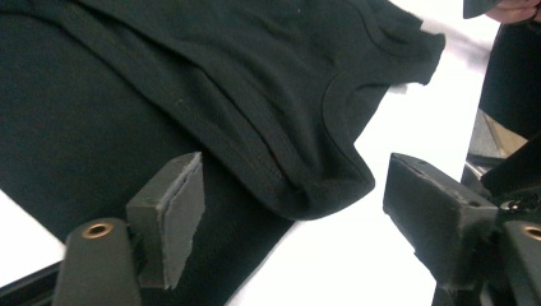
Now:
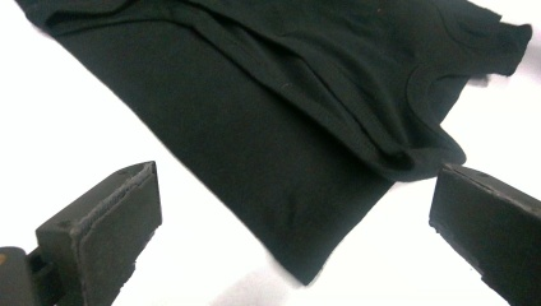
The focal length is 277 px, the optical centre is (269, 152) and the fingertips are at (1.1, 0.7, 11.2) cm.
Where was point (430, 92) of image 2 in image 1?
[348, 104]
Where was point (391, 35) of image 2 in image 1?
[311, 39]
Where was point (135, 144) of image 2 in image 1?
out of view
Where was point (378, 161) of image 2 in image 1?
[279, 194]
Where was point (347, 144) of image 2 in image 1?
[242, 178]
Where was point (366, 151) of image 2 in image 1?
[265, 184]
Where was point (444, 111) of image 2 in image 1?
[361, 126]
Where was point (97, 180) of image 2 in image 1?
out of view
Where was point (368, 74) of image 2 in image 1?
[280, 85]
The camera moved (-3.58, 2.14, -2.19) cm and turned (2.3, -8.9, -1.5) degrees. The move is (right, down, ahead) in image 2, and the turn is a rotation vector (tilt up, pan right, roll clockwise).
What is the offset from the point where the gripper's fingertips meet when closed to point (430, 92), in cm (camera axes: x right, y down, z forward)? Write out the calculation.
Same point in image 1: (348, 104)
Lens distortion: small
With the camera's turn undone = (348, 104) rotated by (-2.3, 8.9, 1.5) degrees = (398, 116)
Disparity in x = 398 - 430 = -32 px
Pixels from centre = 398 - 269 = 129 px
Depth = (focal length × move right - pixels from centre × move ahead) / disparity = (277 × (-3.58) - 129 × (-2.19)) / (-32) = (-991.66 - (-282.51)) / (-32) = -709.15 / (-32) = 22.2 cm
Right of the camera ≈ 13.1 cm
Down from the camera ≈ -4.9 cm
Offset = (right, down, depth) - fingertips = (13.1, -4.9, 22.2) - (1.1, 0.7, 11.2) = (12.0, -5.6, 11.0) cm
If I closed now, would that point be between the fingertips? no
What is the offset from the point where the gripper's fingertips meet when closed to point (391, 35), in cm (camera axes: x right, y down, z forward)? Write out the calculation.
Same point in image 1: (311, 39)
Lens distortion: small
With the camera's turn undone = (311, 39) rotated by (-2.3, 8.9, 1.5) degrees = (358, 50)
Disparity in x = 358 - 391 = -33 px
Pixels from centre = 358 - 269 = 89 px
Depth = (focal length × move right - pixels from centre × move ahead) / disparity = (277 × (-3.58) - 89 × (-2.19)) / (-33) = (-991.66 - (-194.91)) / (-33) = -796.75 / (-33) = 24.1 cm
Right of the camera ≈ 10.7 cm
Down from the camera ≈ -10.4 cm
Offset = (right, down, depth) - fingertips = (10.7, -10.4, 24.1) - (1.1, 0.7, 11.2) = (9.6, -11.1, 12.9) cm
If I closed now, would that point be between the fingertips? no
